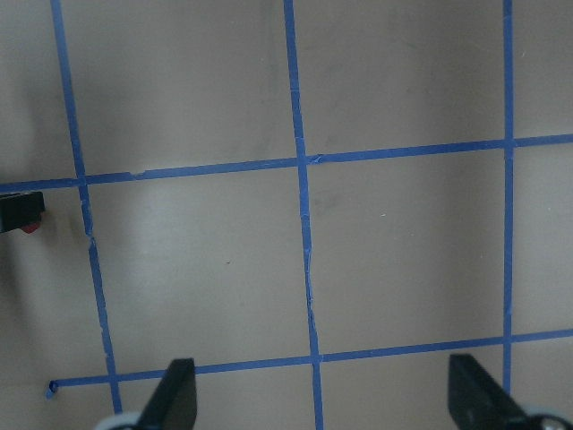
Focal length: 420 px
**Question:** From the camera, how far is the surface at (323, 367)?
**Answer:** 0.510 meters.

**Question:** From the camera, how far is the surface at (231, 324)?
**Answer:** 0.495 meters.

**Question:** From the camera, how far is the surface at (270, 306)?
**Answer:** 0.493 meters.

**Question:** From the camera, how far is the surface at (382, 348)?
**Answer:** 0.508 meters.

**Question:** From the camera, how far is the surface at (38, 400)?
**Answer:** 0.503 meters.

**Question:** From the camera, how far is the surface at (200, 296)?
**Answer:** 0.487 meters.

